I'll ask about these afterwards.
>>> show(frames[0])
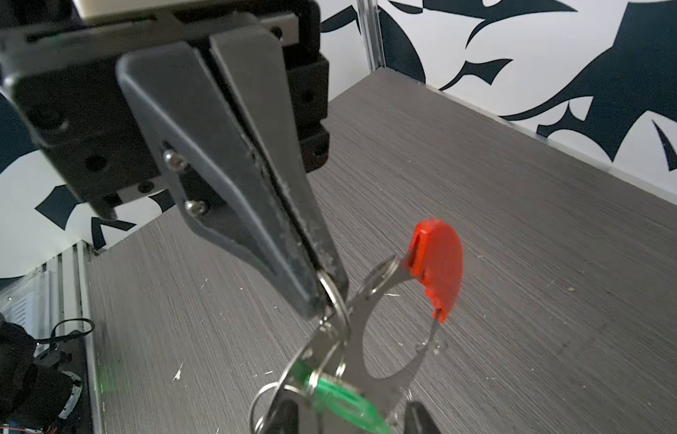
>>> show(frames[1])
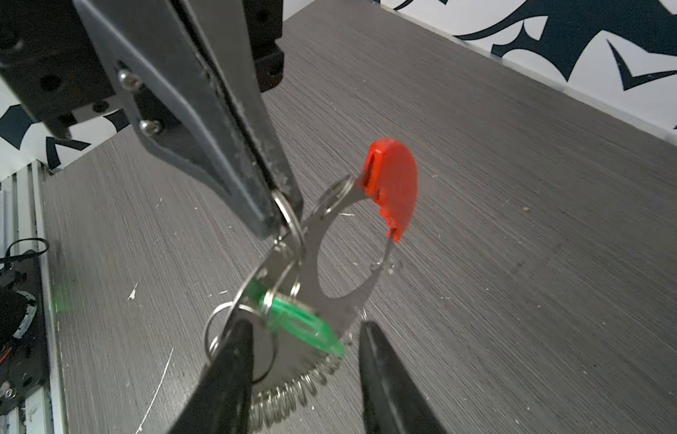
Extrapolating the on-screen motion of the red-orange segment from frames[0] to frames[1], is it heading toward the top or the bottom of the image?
the top

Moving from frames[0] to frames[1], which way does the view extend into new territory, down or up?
down

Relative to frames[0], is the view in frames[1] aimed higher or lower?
lower

